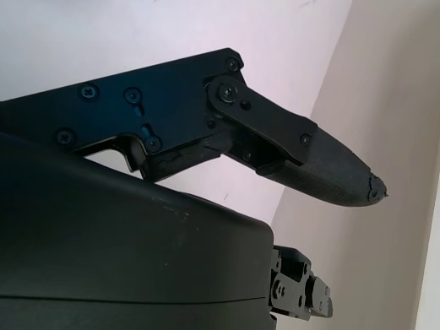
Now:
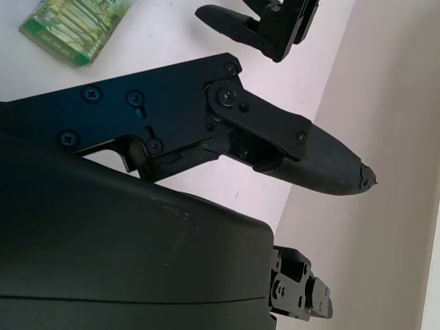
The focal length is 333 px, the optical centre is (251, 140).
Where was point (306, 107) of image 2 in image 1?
[303, 103]
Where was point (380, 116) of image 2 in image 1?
[376, 117]
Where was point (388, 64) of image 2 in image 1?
[385, 65]
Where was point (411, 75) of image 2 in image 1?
[408, 76]
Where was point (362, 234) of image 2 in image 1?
[356, 236]
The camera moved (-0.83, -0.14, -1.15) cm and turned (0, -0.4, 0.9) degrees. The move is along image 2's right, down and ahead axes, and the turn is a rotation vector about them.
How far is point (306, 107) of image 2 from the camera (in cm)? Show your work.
In image 1: (303, 103)
Lens distortion: small
With the camera's turn undone = (303, 103) rotated by (0, 0.4, -0.9) degrees = (305, 102)
Parallax in y = 102 - 107 = -5 px, too small to triangulate
Depth ≈ 61.9 cm
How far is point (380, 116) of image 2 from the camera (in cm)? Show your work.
In image 1: (376, 117)
Lens distortion: small
With the camera's turn undone = (376, 117) rotated by (0, 0.4, -0.9) degrees = (378, 115)
Parallax in x = 378 - 380 = -2 px, too small to triangulate
Depth ≈ 75.2 cm
